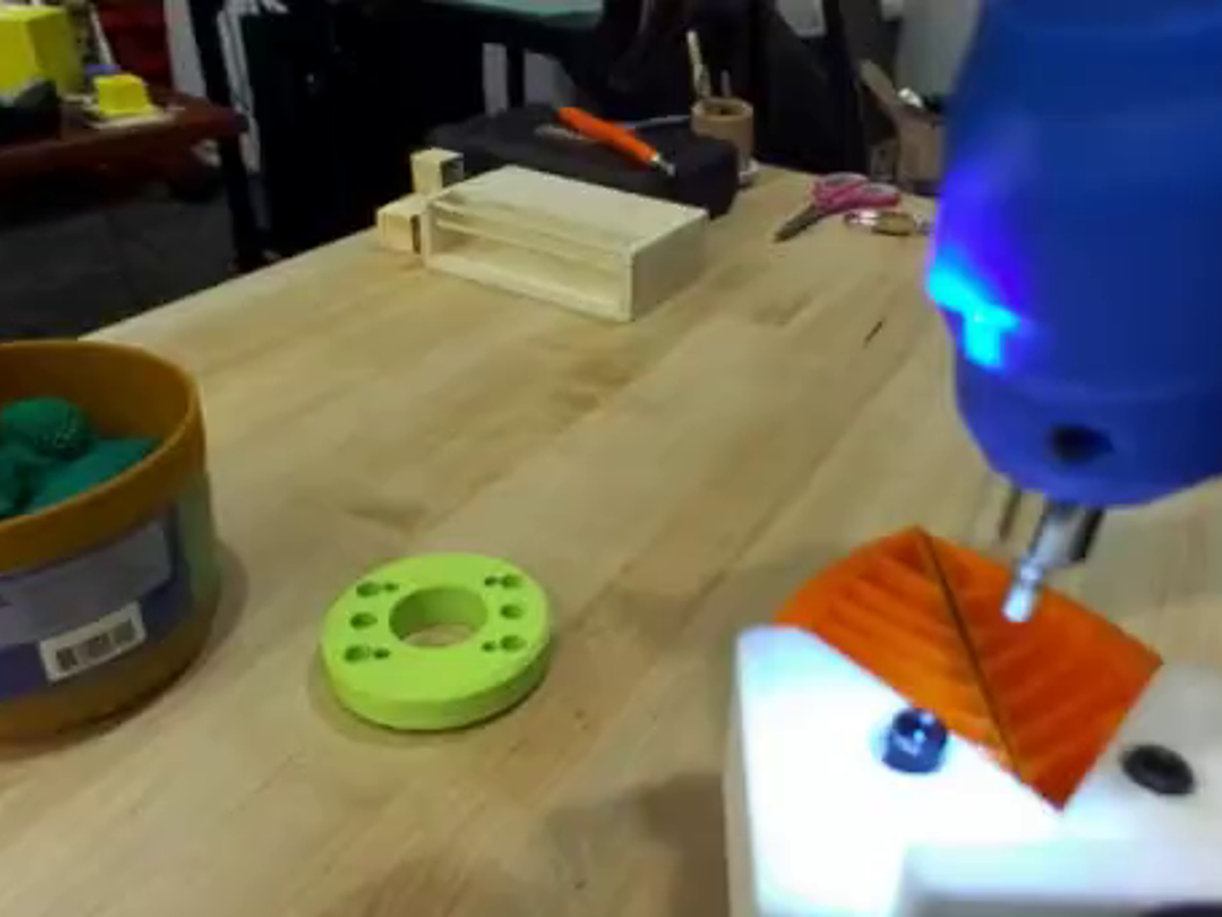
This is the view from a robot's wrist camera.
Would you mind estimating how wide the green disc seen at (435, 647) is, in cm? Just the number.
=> 8.5
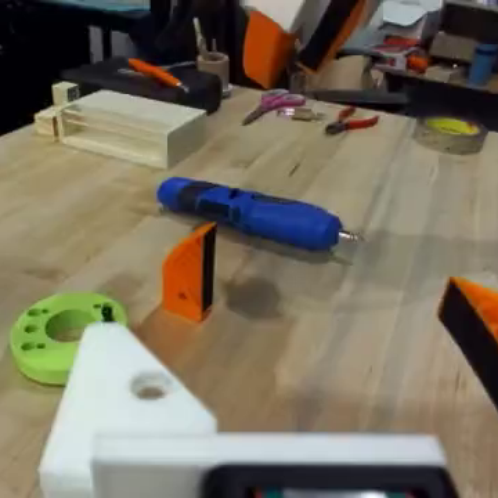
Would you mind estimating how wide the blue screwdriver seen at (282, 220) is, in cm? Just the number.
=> 4.3
